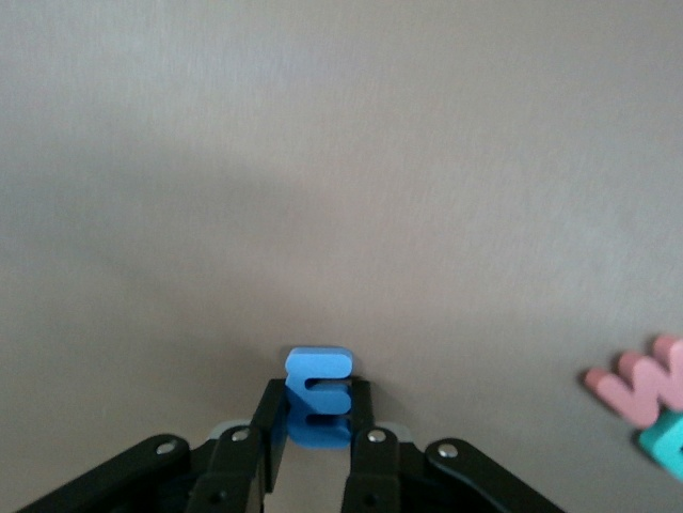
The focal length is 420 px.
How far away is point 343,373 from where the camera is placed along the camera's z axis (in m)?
0.14

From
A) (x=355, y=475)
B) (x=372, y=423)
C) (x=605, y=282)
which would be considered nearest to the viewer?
(x=355, y=475)

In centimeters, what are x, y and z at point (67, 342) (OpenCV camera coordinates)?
(-10.7, 3.2, 15.9)

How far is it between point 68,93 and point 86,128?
14mm

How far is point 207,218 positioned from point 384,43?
89mm

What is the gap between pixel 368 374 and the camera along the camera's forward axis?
0.513 ft

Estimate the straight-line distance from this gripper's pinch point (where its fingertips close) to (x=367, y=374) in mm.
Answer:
28

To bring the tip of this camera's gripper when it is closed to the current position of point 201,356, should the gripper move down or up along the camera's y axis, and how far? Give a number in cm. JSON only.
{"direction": "up", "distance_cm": 2.6}

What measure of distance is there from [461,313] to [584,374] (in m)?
0.05

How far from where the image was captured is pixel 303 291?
0.505 feet

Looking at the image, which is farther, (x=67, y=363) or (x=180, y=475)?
(x=67, y=363)

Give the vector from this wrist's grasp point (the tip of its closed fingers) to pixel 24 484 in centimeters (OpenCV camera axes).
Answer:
(-11.9, 2.8, 0.1)

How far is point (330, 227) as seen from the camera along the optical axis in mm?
151

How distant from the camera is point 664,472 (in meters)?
0.16

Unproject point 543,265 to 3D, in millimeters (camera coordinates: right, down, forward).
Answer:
(73, 2, 150)

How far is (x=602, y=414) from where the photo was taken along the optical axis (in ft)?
0.51

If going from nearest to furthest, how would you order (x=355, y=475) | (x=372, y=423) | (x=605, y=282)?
(x=355, y=475) < (x=372, y=423) < (x=605, y=282)

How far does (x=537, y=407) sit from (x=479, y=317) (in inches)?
1.64

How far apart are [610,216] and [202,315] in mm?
154

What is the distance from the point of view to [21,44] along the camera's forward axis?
0.15 metres

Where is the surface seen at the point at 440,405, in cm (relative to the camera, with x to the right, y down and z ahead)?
(3.6, 5.5, 15.7)

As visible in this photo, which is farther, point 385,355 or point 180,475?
point 385,355

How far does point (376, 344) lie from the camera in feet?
0.51

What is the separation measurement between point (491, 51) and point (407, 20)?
31mm

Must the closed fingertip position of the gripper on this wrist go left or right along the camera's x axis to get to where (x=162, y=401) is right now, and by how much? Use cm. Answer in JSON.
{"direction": "left", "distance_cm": 6.1}

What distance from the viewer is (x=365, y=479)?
3.63 inches

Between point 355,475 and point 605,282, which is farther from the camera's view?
point 605,282
